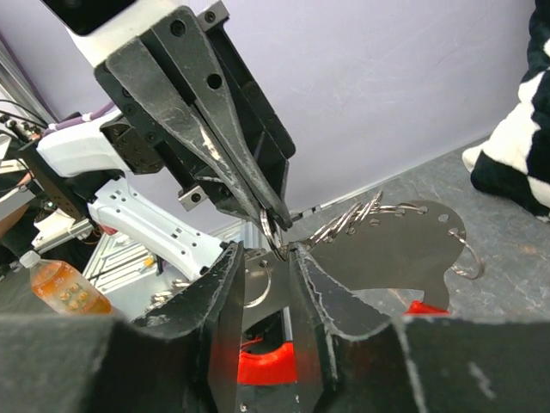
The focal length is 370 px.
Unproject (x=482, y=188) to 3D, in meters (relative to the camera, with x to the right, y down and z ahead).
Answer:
(0.322, -0.027, 0.578)

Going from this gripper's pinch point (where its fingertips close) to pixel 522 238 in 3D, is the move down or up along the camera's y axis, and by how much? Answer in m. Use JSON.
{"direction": "down", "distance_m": 0.025}

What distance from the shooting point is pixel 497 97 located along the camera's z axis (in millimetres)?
727

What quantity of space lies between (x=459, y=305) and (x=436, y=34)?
0.475m

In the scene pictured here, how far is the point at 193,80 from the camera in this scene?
7.09 inches

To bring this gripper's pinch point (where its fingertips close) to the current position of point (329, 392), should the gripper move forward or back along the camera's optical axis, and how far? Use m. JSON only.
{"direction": "back", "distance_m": 0.089}

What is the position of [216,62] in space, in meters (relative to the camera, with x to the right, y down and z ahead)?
(-0.028, -0.071, 0.182)

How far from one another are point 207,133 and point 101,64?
68 millimetres

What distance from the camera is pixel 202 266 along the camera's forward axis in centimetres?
49.1

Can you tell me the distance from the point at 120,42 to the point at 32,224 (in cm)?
139.6

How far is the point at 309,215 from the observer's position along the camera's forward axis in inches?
29.74

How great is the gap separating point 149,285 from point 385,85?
0.642m

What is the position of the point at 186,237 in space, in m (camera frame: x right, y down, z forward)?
(-0.121, 0.043, 0.508)

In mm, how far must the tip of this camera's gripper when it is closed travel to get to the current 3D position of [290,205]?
698

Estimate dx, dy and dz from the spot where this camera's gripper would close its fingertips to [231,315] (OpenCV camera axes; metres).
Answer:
(-0.008, 0.013, -0.047)

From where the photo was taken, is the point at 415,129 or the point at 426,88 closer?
the point at 426,88

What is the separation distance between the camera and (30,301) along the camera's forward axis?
2.885m

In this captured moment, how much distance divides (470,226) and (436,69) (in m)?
0.321

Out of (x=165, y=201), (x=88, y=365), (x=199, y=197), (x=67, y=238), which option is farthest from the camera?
(x=67, y=238)

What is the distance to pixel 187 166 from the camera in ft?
0.700

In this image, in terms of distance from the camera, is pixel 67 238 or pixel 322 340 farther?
pixel 67 238

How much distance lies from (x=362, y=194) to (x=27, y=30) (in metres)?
0.660

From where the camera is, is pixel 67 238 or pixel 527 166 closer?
pixel 527 166

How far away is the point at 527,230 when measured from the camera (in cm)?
50.0

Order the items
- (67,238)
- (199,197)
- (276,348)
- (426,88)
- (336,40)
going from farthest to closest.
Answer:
(67,238)
(426,88)
(336,40)
(276,348)
(199,197)

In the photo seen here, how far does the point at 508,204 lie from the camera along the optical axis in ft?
1.797

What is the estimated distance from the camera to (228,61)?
21.5 cm
